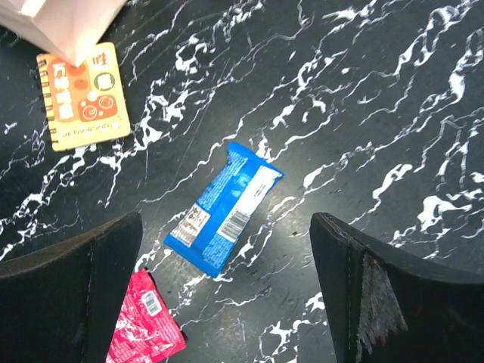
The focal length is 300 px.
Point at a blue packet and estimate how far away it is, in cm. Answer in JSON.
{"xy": [204, 237], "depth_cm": 28.6}
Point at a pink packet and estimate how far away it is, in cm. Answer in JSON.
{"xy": [147, 336], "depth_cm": 28.8}
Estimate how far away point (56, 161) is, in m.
0.310
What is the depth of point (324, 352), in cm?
29.6
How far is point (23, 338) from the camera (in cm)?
6.6
